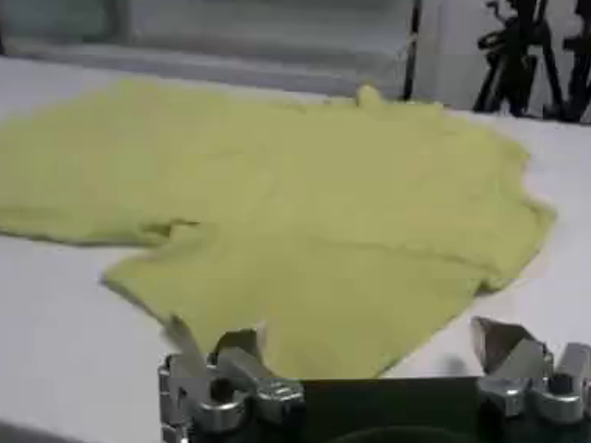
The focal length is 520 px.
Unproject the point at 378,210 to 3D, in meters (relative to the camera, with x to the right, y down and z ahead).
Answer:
(0.061, -0.008, 0.368)

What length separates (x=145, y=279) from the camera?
0.932 feet

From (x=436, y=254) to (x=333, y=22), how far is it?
1306 millimetres

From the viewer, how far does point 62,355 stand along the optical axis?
23.4 cm

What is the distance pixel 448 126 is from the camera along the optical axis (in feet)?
1.873

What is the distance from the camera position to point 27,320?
25.7cm

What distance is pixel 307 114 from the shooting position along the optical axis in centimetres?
60.3

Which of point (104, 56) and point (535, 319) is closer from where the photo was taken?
point (535, 319)

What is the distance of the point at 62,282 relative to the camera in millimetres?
287

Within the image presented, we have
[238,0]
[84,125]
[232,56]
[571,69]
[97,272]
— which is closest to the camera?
[97,272]

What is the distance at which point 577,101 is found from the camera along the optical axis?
3.752 ft

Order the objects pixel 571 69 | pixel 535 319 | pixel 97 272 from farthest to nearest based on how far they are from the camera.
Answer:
pixel 571 69 → pixel 97 272 → pixel 535 319

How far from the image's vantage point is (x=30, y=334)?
24.7 centimetres

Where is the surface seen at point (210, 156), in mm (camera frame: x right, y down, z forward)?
(-73, -57, 468)

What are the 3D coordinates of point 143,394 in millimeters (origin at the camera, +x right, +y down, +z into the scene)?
(-59, 68, 212)

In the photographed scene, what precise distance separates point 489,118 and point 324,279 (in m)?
0.458

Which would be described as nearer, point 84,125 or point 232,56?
point 84,125

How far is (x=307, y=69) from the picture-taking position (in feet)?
4.007

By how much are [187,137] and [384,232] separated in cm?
25.7

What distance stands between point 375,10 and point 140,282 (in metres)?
1.337

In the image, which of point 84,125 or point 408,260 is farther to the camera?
point 84,125

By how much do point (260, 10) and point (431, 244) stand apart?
1.368 metres

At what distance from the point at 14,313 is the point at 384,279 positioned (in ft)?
0.605
